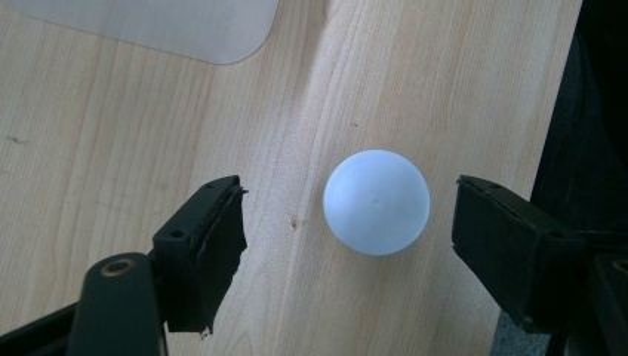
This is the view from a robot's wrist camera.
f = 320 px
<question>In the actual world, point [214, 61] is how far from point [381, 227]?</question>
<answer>about 13.4 cm</answer>
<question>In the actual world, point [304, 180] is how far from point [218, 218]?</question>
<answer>about 9.8 cm</answer>
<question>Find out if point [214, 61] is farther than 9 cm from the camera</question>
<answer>yes</answer>
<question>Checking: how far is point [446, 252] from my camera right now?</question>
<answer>about 16.7 cm</answer>
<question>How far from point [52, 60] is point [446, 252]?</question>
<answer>about 25.6 cm</answer>
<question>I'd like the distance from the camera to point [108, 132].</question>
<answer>about 19.0 cm</answer>
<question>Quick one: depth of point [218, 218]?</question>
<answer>about 8.1 cm</answer>
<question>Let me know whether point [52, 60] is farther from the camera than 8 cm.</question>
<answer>yes</answer>
